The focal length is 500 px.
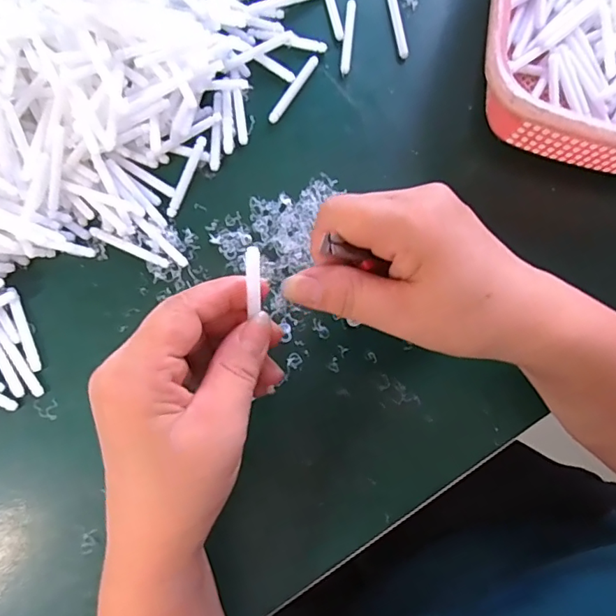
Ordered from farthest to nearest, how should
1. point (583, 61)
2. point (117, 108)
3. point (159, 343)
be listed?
point (583, 61) > point (117, 108) > point (159, 343)

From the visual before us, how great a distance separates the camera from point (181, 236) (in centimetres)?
34.1

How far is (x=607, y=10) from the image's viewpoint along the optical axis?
35.7cm

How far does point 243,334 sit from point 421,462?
159mm

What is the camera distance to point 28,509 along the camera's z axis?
31.0 centimetres

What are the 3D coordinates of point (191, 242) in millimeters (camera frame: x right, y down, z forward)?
(-80, -45, 341)

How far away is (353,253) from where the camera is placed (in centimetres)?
23.4

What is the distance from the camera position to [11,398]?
31.8 cm

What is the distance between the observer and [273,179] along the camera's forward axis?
353 mm

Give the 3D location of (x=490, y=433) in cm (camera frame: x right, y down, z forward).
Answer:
(11.7, 8.1, 32.3)

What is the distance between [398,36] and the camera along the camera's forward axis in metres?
0.371

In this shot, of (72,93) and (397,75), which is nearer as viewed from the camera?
(72,93)

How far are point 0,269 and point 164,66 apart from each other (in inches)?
6.79

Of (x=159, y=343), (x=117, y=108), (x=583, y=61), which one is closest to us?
(x=159, y=343)

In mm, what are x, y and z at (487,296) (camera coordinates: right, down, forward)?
(79, -5, 222)

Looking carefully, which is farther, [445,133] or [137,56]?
[445,133]

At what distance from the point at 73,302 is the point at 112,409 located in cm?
15.8

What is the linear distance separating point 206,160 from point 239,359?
0.589ft

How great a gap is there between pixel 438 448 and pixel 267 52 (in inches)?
11.87

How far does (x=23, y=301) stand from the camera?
0.332 meters

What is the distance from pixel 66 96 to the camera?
32.0 centimetres

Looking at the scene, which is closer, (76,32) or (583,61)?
(76,32)

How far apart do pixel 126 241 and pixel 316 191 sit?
13.4cm
